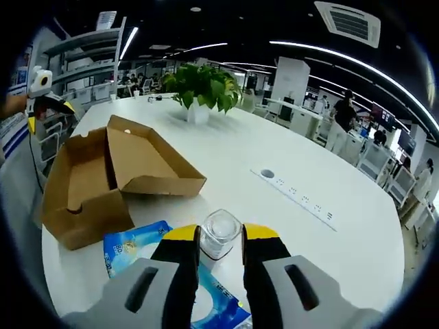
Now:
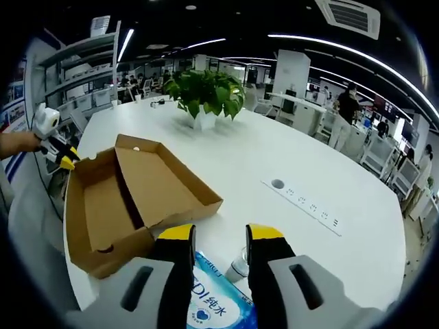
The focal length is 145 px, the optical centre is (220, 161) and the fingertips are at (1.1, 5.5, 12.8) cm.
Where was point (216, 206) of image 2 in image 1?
[198, 185]
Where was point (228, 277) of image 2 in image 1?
[205, 265]
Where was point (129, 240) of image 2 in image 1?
[100, 201]
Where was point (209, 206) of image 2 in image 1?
[188, 181]
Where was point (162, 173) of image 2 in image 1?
[150, 156]
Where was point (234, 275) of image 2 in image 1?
[204, 259]
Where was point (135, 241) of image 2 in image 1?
[106, 204]
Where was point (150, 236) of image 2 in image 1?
[123, 202]
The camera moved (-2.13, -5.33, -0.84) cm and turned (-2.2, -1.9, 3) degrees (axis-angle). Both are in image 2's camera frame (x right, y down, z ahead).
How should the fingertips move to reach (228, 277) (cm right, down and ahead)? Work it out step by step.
Match in image 1: (205, 265)
Lens distortion: too large to triangulate
Depth: about 16.0 cm
Right of the camera: about 1.2 cm
Down from the camera: about 16.9 cm
From the fingertips = (right, down, depth) - fingertips = (1.2, 16.9, 16.0) - (1.1, 5.5, 12.8) = (0.1, 11.4, 3.2) cm
Between the fingers? no
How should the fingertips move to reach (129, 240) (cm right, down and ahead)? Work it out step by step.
Match in image 1: (100, 201)
Lens distortion: too large to triangulate
Depth: about 14.9 cm
Right of the camera: about -12.6 cm
Down from the camera: about 10.9 cm
From the fingertips = (right, down, depth) - fingertips = (-12.6, 10.9, 14.9) - (1.1, 5.5, 12.8) = (-13.7, 5.4, 2.1) cm
Between the fingers? no
